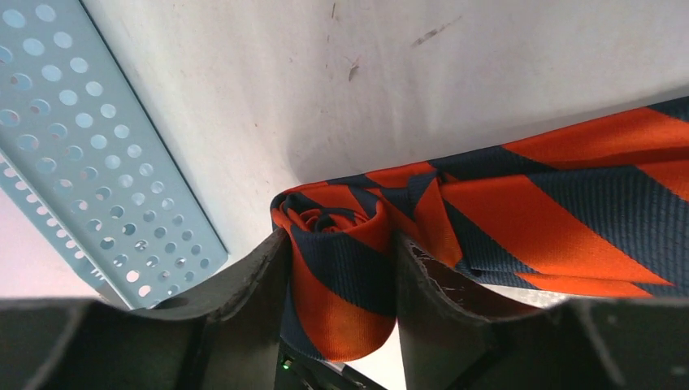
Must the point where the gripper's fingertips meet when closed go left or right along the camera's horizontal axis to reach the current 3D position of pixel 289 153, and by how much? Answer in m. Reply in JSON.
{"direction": "left", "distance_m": 0.027}

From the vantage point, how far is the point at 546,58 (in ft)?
0.294

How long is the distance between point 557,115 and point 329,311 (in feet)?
0.306

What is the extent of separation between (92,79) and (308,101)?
6.50 inches

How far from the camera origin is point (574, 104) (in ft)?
0.302

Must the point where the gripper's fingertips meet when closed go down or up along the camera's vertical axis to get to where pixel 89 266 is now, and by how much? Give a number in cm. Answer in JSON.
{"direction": "down", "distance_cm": 6.1}

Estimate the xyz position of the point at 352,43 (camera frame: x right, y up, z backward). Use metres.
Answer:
(0.002, 0.053, -0.121)

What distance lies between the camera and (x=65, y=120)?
20.9cm

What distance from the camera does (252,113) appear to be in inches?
6.95

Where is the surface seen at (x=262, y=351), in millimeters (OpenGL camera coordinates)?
(-22, -41, -92)

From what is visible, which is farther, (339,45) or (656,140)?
(339,45)

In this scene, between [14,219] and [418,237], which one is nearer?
[418,237]

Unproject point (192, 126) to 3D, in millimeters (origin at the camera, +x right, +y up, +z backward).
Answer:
(-98, 44, -221)

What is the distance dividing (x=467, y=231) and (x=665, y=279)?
52 mm

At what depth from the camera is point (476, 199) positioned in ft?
0.368

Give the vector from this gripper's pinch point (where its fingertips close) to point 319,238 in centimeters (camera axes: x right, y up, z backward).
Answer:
(-0.7, 0.3, 3.1)

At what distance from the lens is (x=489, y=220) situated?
4.41 inches

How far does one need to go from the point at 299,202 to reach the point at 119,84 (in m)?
0.167

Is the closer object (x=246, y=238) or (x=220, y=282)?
(x=220, y=282)

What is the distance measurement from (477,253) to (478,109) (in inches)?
1.92

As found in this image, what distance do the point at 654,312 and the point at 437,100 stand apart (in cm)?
9.2

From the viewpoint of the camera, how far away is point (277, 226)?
0.146m

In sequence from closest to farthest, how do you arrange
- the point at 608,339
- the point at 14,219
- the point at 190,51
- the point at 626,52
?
the point at 608,339 < the point at 626,52 < the point at 190,51 < the point at 14,219

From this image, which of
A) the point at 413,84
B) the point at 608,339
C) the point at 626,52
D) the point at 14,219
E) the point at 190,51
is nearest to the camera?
the point at 608,339

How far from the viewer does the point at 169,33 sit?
0.593 feet

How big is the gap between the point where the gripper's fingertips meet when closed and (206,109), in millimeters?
115

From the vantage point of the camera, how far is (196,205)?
28.1 centimetres
